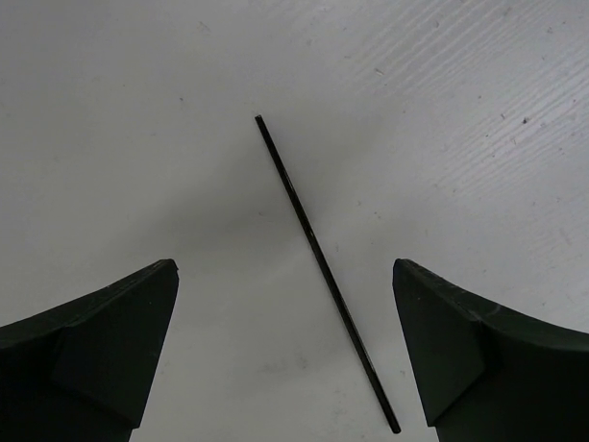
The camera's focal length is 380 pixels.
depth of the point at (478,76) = 16.9 cm
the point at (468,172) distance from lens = 18.7 cm
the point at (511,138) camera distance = 17.9 cm
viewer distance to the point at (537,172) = 18.4 cm
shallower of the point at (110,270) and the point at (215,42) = the point at (215,42)
